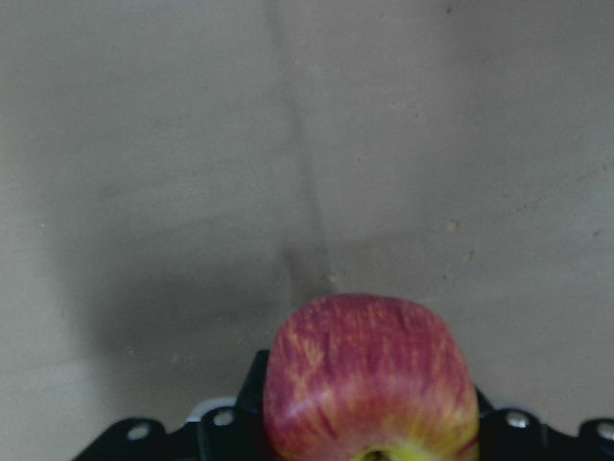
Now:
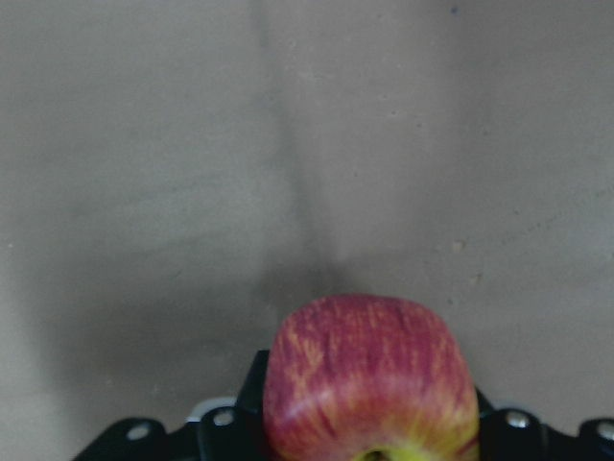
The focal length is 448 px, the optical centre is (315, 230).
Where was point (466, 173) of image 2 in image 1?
[460, 159]
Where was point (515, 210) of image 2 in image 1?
[504, 193]
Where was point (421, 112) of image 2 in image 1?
[419, 103]
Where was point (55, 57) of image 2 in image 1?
[86, 52]
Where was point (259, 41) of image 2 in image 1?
[272, 38]
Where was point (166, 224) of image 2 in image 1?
[186, 205]
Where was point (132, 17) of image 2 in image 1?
[158, 16]
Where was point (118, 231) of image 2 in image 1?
[142, 212]
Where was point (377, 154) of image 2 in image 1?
[379, 141]
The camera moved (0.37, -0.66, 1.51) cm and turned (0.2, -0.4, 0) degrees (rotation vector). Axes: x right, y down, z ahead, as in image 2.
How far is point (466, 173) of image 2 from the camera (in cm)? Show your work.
Same point in image 1: (460, 159)
Lens distortion: small
Without the rotation = (460, 159) rotated by (-0.2, 0.4, 0) degrees = (463, 160)
Parallax in y = 160 - 173 = -13 px
Pixels from centre = 160 - 230 = -70 px
Depth = (focal length * move down - pixels from centre * move ahead) / parallax = (448 * (-0.66) - (-70) * 1.51) / (-13) = (-295.68 - (-105.7)) / (-13) = -189.98 / (-13) = 14.6 cm
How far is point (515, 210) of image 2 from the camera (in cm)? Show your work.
Same point in image 1: (504, 193)
Lens distortion: small
Without the rotation = (504, 193) rotated by (-0.2, 0.4, 0) degrees = (508, 194)
Parallax in y = 194 - 210 = -16 px
Pixels from centre = 194 - 230 = -36 px
Depth = (focal length * move down - pixels from centre * move ahead) / parallax = (448 * (-0.66) - (-36) * 1.51) / (-16) = (-295.68 - (-54.36)) / (-16) = -241.32 / (-16) = 15.1 cm
